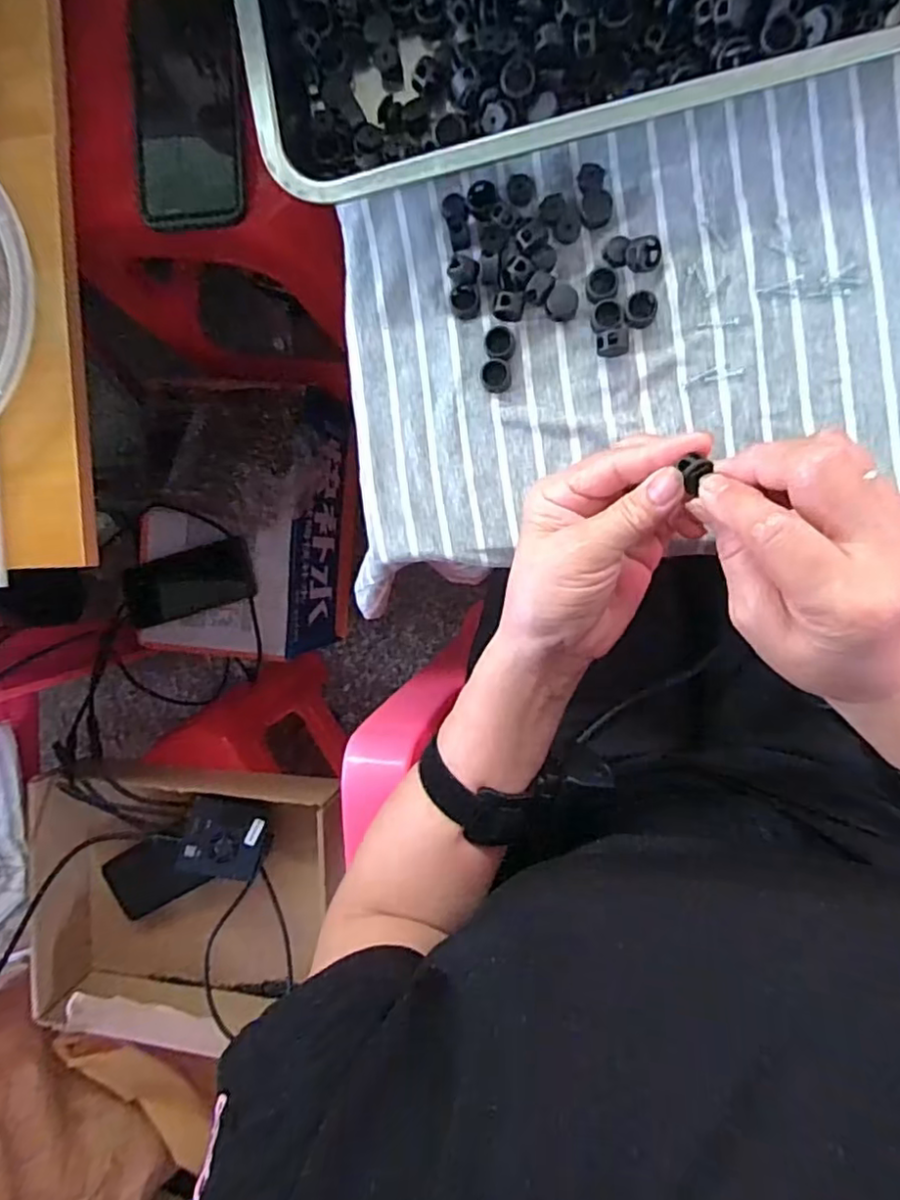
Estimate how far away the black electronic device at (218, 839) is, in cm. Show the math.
Endpoints: (179, 839), (270, 839)
Physical size ≈ 9.4 cm
Size in the image = 270 − 179 = 91 px
Focal length ≈ 630 px
Distance from the camera = focal length × physical size / size in the image = 630 × 9.4 / 91 = 65.1 cm
